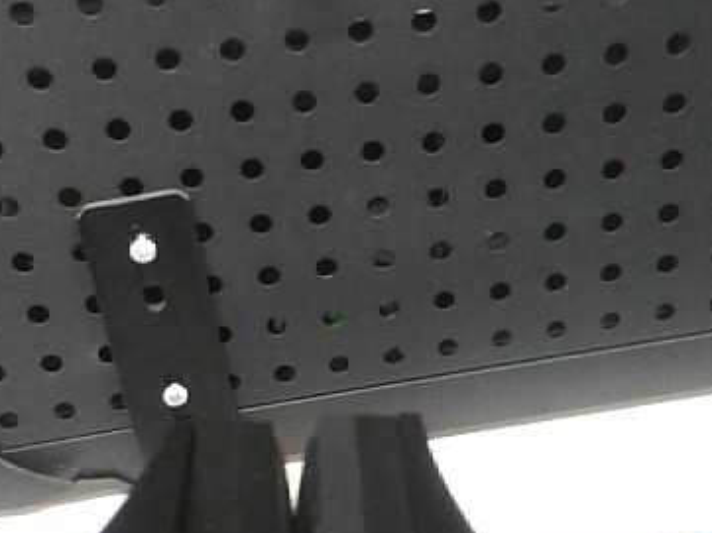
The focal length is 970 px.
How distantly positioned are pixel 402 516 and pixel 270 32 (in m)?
0.169

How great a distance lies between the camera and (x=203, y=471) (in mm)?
97

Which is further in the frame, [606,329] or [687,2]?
[606,329]

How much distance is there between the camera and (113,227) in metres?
0.250

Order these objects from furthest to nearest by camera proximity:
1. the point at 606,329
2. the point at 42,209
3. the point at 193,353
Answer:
the point at 606,329 → the point at 193,353 → the point at 42,209

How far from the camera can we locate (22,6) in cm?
22.8

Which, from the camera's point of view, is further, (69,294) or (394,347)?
(394,347)

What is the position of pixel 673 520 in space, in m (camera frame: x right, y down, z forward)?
(0.091, 0.073, 0.290)

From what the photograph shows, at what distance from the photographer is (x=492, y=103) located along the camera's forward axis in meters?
0.254

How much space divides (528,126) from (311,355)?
8.7cm

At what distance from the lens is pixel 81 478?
286 millimetres

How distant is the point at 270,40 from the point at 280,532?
168 millimetres

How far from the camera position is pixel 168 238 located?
0.253 metres

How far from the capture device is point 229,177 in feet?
0.822

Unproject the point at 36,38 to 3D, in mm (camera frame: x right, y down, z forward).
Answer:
(-76, -55, 227)

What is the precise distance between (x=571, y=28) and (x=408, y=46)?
0.042 m

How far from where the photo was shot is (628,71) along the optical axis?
0.255 m

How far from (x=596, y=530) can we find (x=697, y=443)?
41mm

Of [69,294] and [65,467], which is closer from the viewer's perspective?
[69,294]

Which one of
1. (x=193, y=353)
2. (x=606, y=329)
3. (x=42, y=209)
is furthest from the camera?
(x=606, y=329)

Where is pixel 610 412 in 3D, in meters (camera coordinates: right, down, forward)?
(0.077, 0.044, 0.304)

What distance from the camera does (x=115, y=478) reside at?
28.7 centimetres

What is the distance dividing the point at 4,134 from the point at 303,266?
85mm
